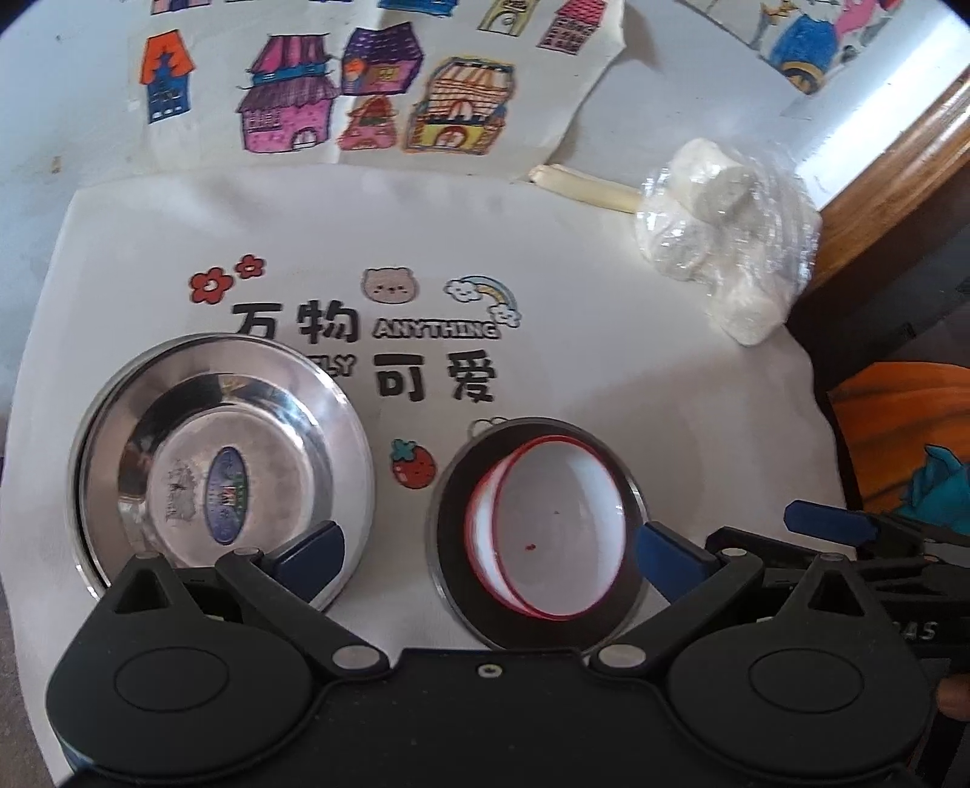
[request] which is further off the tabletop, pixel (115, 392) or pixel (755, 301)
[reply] Pixel (755, 301).
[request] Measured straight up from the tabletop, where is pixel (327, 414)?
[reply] 29 millimeters.
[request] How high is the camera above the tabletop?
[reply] 249 millimeters.
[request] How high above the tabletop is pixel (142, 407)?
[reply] 25 millimeters.
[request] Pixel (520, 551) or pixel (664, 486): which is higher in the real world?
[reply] Pixel (520, 551).
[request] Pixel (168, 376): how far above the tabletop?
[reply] 28 millimeters.
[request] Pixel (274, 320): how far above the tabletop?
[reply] 0 millimeters.
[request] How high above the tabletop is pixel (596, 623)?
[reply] 49 millimeters.
